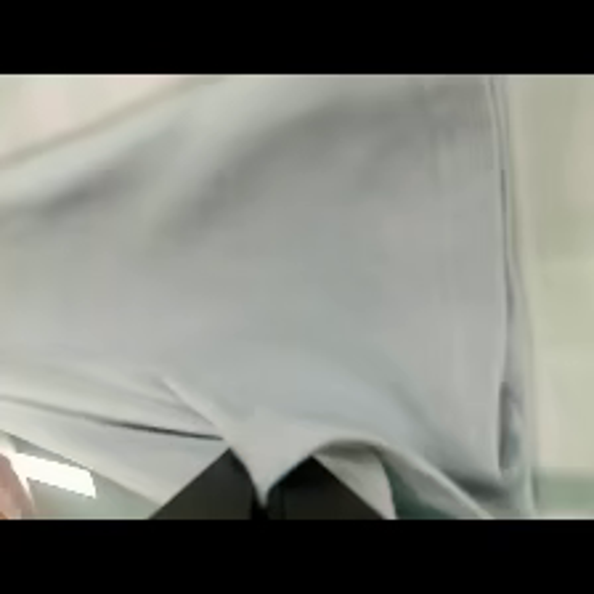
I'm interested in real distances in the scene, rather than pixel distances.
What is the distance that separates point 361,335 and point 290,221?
0.188ft

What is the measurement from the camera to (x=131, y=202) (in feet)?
1.02

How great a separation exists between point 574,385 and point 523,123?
0.09 m

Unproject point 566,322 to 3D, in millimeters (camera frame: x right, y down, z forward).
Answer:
(100, -3, 197)

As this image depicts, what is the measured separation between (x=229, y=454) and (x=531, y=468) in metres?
0.12

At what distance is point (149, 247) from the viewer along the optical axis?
313 mm

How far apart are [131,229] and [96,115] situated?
0.06 metres

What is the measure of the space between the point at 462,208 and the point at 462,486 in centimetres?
11.0

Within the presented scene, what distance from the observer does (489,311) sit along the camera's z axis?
0.22 metres

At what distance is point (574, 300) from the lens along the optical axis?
19.4cm

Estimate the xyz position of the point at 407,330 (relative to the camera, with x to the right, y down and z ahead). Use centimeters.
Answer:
(5.9, 0.0, 24.2)

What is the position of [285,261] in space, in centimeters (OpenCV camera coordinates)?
(1.2, -3.0, 26.9)

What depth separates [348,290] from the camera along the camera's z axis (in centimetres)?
25.4

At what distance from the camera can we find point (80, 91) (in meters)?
0.33

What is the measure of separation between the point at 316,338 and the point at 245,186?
0.07m

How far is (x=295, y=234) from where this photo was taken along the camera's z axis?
10.26 inches

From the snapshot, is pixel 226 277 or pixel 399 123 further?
pixel 226 277

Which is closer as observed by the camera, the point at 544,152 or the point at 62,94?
the point at 544,152

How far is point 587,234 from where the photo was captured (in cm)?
18.7

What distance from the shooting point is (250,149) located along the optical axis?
0.25 metres

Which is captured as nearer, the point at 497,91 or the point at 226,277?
the point at 497,91
